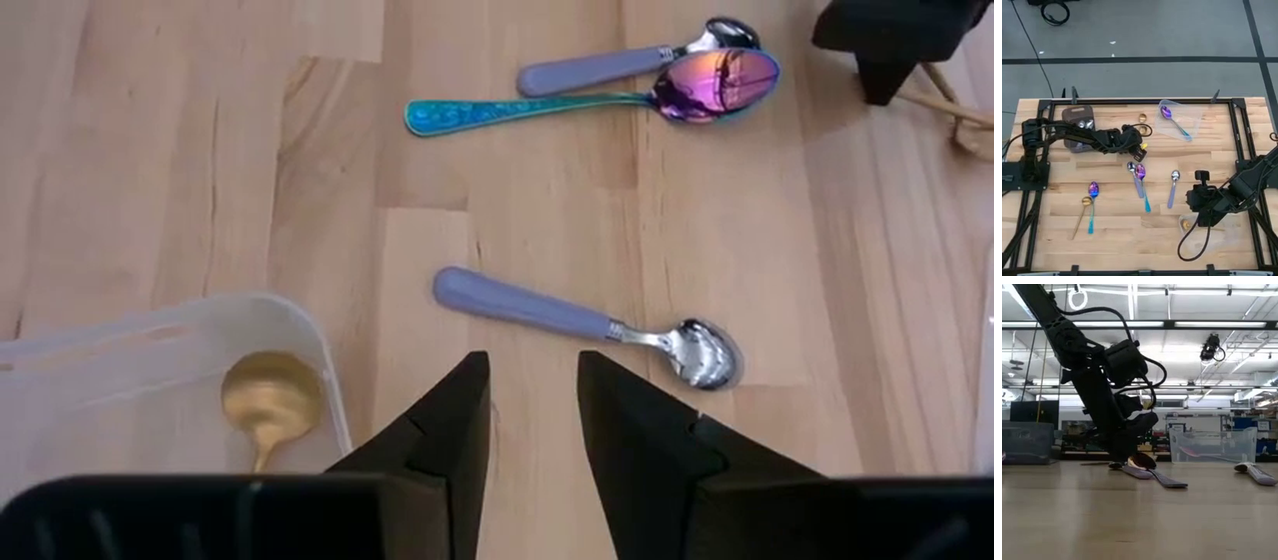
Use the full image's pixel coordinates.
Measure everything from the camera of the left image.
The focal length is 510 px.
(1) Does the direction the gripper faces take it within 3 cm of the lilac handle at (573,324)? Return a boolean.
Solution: false
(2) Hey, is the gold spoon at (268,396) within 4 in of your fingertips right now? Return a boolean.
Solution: false
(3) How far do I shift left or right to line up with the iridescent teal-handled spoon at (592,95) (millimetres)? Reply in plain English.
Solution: Seen from the wrist camera, the iridescent teal-handled spoon at (592,95) is offset from the fingertips by 44 mm to the right.
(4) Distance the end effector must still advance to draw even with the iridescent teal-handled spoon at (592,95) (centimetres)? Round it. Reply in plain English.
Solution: Measured along the approach axis, the fingertips are short of the iridescent teal-handled spoon at (592,95) by 20 cm.
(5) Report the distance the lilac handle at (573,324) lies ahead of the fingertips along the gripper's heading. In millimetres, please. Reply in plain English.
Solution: Along the tool axis, the lilac handle at (573,324) sits beyond the tool tip by 124 mm.
